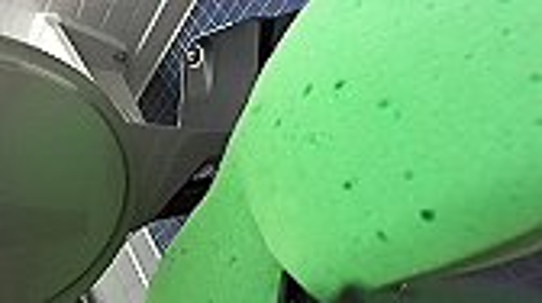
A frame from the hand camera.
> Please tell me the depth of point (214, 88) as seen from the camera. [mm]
631
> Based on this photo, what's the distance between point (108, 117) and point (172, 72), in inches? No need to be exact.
38
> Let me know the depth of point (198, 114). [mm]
656
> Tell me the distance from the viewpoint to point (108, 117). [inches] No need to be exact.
6
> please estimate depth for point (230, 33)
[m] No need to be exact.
0.61
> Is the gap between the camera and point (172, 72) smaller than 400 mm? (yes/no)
No
